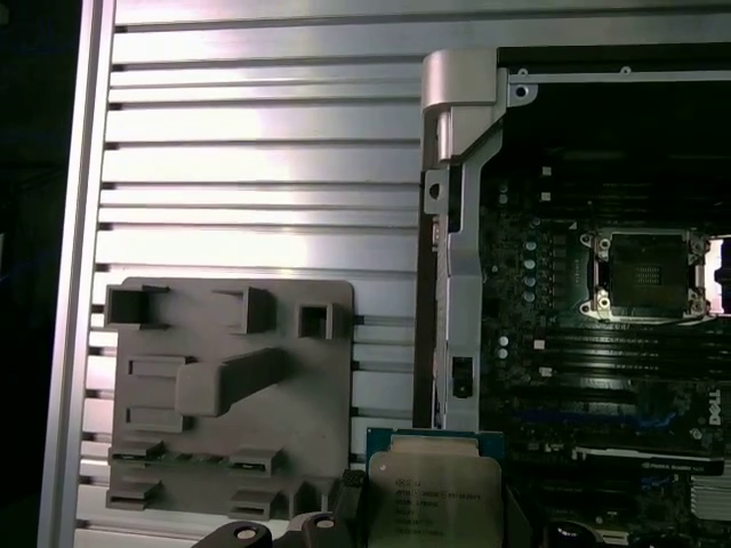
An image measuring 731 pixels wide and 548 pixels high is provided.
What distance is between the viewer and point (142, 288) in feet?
1.24

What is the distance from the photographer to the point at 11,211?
1.27 metres

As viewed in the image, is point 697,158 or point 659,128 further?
point 697,158

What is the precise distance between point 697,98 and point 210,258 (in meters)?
0.38

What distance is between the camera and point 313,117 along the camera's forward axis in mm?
416

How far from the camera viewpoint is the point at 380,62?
41.3 cm

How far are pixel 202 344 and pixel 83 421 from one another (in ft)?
0.46

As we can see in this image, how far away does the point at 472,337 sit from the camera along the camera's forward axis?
21.9 centimetres

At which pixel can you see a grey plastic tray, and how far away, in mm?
(229, 377), 273 mm

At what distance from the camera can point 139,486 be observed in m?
0.39

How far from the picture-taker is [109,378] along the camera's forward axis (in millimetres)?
421

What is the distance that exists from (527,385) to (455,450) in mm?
253

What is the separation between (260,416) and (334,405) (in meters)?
0.07

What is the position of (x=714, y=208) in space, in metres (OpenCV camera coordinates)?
(0.270, -0.055, 0.346)

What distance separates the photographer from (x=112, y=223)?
434mm

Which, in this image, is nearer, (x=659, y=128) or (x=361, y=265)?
(x=659, y=128)

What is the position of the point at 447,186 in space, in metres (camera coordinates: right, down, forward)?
(0.043, -0.050, 0.242)

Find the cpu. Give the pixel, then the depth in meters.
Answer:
[434, 494], 0.121 meters

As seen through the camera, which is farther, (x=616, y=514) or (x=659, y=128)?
(x=616, y=514)
